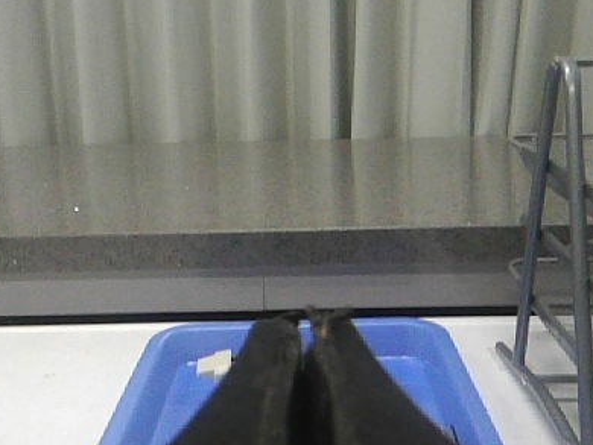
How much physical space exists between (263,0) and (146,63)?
24.1 cm

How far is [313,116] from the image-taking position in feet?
4.198

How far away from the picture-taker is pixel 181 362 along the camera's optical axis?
675 mm

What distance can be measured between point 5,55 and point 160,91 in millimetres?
284

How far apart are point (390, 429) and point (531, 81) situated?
4.087 ft

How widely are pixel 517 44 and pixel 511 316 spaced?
60.8cm

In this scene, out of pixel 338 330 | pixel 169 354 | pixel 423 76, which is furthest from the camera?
pixel 423 76

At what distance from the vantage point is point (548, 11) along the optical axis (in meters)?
1.210

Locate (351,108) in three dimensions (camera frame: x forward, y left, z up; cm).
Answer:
(127.8, -9.6, 19.7)

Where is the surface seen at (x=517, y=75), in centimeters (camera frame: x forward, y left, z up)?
(123.9, -37.0, 24.7)

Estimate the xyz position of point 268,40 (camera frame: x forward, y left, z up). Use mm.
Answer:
(1249, 48, 308)

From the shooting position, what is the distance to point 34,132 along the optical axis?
1373 mm

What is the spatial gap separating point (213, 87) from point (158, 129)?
0.406ft

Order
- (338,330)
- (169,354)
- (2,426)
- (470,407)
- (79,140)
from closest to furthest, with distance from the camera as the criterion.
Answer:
(338,330) → (470,407) → (2,426) → (169,354) → (79,140)

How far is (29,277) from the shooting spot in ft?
2.599

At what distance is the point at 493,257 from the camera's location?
768mm

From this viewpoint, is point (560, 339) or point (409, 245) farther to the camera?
point (409, 245)

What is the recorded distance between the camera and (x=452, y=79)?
1.238 m

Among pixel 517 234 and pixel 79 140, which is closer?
pixel 517 234

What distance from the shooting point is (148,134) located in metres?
1.349

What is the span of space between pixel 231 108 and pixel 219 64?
0.080m

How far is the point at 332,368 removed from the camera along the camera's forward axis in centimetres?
9.9

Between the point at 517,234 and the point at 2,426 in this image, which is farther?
the point at 517,234
